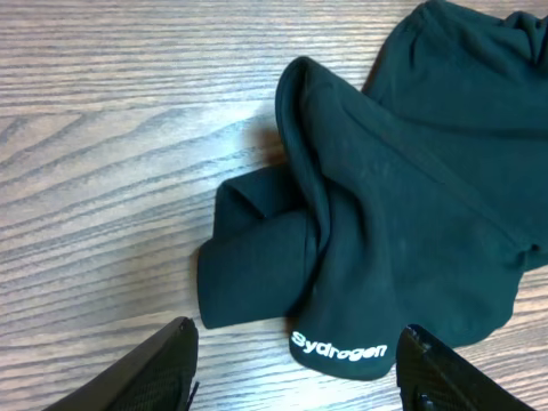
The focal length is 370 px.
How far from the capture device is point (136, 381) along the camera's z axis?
0.211 ft

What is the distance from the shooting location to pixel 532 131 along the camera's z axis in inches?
10.13

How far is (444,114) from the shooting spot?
0.25 meters

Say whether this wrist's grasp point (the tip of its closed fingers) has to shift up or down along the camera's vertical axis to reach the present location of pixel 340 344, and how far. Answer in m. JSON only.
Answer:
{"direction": "down", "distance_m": 0.038}

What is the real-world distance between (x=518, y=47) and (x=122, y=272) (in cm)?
30.0

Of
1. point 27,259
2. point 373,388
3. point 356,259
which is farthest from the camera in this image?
point 373,388

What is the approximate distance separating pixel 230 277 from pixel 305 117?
90 millimetres

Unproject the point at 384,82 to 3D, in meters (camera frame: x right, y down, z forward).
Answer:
(0.073, -0.082, 0.241)

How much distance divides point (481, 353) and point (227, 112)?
23.7cm

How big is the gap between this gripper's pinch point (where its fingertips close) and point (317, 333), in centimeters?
10.0

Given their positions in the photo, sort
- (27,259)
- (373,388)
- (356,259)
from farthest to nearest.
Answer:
(373,388)
(27,259)
(356,259)

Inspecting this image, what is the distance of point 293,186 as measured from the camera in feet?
0.71

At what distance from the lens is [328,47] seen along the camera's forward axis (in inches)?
9.67

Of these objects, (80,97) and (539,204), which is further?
(539,204)

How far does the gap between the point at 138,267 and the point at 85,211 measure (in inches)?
1.71

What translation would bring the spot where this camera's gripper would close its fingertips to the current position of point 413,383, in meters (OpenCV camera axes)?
(0.026, 0.006, -0.014)

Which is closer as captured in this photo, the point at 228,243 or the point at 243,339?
the point at 228,243

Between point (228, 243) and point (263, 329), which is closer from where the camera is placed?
point (228, 243)

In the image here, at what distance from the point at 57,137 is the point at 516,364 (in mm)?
334

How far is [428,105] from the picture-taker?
247 mm

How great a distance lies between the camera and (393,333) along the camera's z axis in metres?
0.19

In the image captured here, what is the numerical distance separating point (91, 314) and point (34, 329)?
0.03m

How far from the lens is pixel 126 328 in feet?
0.71

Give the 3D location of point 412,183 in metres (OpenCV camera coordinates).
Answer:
(0.082, -0.013, 0.214)

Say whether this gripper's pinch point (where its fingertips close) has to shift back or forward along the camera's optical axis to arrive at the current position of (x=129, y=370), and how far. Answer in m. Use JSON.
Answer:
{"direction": "back", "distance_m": 0.028}

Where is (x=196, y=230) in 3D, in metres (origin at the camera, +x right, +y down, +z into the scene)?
(-0.045, 0.015, 0.225)

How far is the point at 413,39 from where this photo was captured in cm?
24.7
